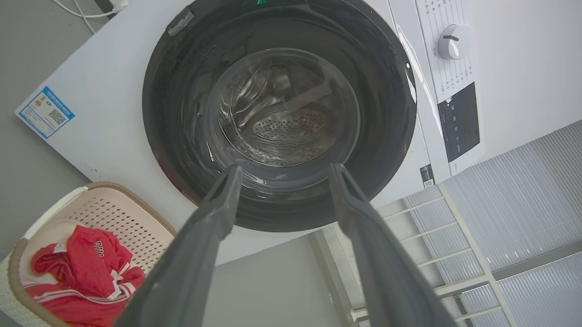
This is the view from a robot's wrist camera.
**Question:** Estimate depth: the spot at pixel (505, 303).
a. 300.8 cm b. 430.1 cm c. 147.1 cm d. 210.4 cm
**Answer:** c

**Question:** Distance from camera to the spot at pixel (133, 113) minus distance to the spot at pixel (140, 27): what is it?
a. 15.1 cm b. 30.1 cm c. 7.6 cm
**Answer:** c

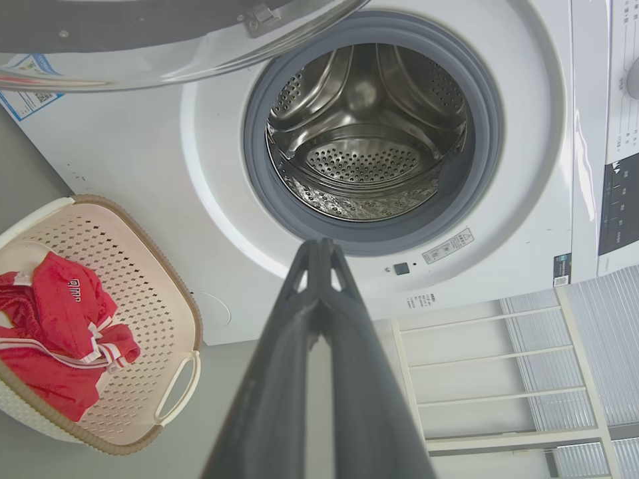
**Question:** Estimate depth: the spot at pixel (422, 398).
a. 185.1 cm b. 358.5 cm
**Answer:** a

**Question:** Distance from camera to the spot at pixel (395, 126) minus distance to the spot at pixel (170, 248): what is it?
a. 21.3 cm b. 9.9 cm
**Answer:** a

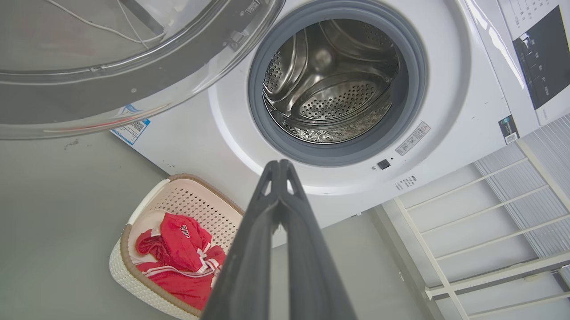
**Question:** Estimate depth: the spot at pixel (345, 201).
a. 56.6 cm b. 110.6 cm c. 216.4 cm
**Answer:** a

